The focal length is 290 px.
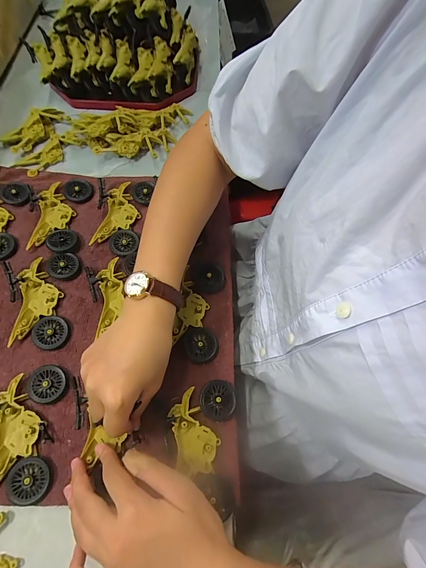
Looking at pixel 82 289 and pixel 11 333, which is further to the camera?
pixel 82 289

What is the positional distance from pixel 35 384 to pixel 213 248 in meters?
0.252

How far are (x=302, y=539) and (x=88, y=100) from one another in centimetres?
68.6

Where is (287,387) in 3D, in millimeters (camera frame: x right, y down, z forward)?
(74, 106, 295)

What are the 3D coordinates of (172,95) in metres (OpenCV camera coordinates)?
(-0.069, -0.309, 0.491)

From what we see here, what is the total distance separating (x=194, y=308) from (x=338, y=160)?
20.0 cm

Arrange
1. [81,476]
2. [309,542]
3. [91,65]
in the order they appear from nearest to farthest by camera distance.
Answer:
[81,476], [309,542], [91,65]

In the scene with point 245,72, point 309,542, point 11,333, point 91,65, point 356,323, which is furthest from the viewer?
point 91,65

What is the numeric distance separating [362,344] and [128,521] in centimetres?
20.4

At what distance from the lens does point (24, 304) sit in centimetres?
31.7

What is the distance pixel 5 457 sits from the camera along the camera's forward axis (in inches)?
9.99

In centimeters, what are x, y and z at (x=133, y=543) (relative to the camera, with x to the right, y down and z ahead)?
(-5.5, 17.9, 19.1)

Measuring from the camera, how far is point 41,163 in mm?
425

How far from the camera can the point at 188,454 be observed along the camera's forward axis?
26.7 cm

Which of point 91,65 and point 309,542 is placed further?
point 91,65

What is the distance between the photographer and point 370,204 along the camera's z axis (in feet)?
0.629

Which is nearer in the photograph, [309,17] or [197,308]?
[309,17]

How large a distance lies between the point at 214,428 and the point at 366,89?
29.7 cm

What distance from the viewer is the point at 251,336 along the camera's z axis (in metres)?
0.368

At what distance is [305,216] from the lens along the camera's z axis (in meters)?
0.238

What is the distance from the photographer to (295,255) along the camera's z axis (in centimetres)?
25.1

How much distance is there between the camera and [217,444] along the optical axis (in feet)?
0.897

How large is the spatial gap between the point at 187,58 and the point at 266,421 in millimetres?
556
